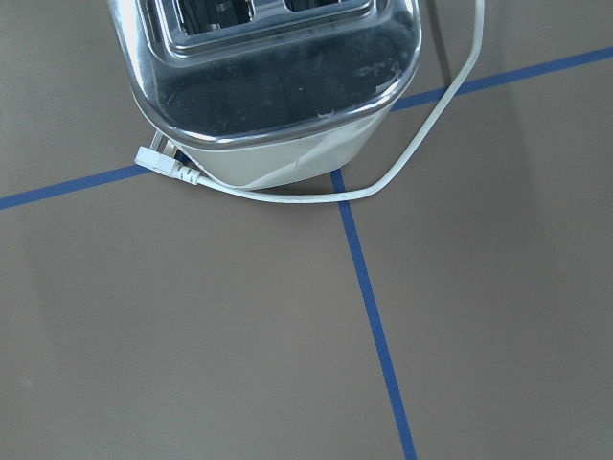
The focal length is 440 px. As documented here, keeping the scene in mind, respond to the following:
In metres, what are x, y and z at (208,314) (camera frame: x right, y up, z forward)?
(-0.087, -0.073, 0.392)

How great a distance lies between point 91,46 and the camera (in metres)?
0.397

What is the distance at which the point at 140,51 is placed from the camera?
0.708 ft

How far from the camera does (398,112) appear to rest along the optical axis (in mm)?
404

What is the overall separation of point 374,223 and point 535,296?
161mm

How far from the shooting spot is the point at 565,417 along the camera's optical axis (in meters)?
0.400

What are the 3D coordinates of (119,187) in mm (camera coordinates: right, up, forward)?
(-166, 39, 393)

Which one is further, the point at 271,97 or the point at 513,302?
the point at 513,302

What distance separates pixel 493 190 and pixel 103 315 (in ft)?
1.199

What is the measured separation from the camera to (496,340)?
15.76 inches

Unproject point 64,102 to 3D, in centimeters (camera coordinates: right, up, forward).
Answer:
(-21.5, 11.5, 39.4)

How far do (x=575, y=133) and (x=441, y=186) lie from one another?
0.136m

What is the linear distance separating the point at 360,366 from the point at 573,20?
37.7 cm

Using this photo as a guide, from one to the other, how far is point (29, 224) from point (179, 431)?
224mm

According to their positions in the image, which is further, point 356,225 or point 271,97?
point 356,225

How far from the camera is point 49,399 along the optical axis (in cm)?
38.4

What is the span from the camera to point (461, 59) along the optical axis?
1.340 ft

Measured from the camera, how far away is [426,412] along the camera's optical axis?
1.298 ft

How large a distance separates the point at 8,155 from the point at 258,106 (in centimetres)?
29.6

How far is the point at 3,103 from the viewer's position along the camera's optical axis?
0.392 metres
